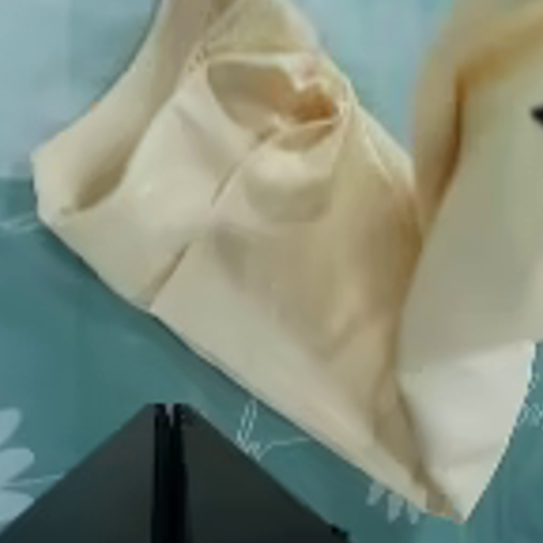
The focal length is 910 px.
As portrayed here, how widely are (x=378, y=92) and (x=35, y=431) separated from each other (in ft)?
0.908

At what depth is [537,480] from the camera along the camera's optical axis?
64.0cm

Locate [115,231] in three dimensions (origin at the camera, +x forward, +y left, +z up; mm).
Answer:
(389, 68, 17)

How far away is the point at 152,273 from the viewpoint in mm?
405

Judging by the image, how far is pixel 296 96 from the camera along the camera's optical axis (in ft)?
1.487

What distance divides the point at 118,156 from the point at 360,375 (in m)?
0.164

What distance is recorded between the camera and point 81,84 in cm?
39.5

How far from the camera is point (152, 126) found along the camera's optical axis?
405 millimetres

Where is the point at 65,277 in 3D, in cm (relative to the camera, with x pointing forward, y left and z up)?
(38.9, 8.9, -0.2)

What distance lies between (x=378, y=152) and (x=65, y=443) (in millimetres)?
224

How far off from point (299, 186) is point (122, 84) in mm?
98

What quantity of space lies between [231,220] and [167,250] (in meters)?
0.036

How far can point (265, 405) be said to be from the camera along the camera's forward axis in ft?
1.540

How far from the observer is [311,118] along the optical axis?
18.23 inches

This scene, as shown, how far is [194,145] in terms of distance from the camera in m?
0.417

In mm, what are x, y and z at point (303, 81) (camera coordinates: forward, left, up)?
(457, -16, 95)

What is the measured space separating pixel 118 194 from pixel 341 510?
231mm

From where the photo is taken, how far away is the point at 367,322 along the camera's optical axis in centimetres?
46.2
